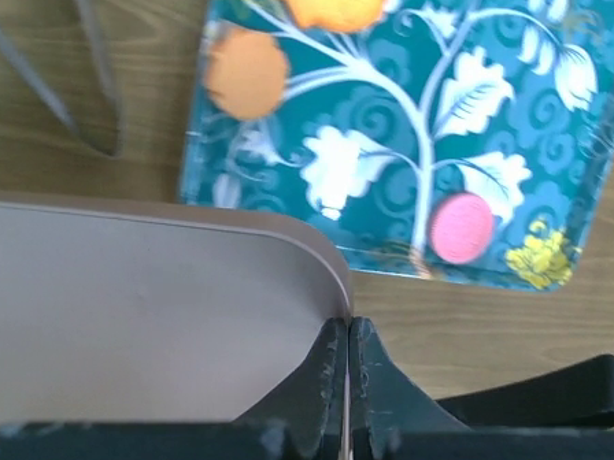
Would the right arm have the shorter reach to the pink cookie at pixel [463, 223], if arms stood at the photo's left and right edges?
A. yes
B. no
A
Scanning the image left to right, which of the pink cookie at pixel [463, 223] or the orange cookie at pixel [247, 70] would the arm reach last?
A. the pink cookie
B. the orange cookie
A
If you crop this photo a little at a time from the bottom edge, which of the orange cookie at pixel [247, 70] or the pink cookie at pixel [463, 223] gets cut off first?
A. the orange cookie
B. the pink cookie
B
